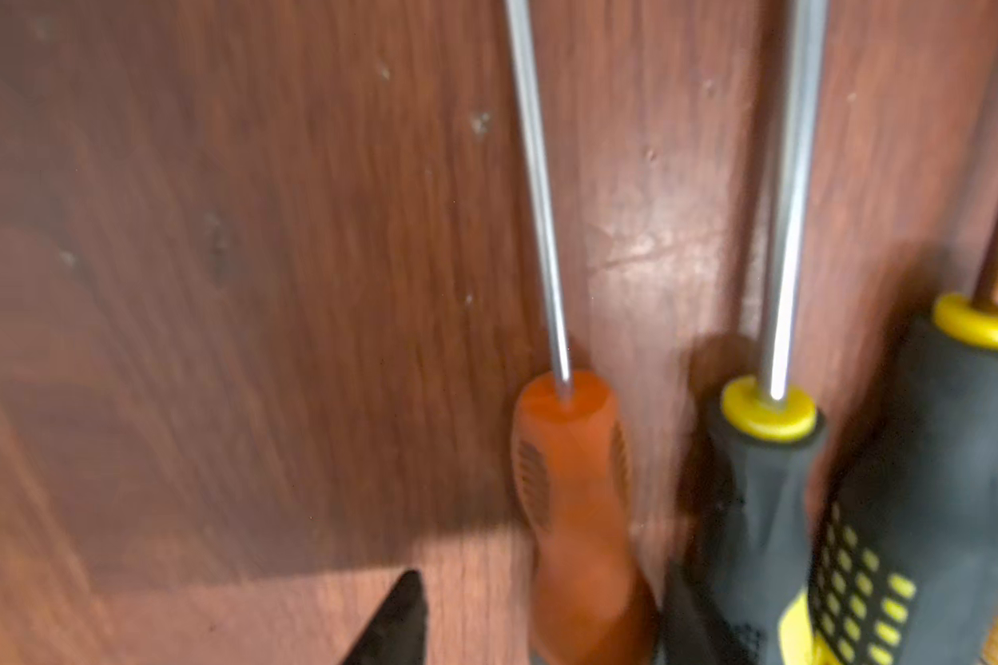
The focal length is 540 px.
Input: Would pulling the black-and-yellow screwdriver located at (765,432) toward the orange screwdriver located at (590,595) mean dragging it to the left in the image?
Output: yes
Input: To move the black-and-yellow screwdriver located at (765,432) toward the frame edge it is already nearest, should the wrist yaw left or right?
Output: left
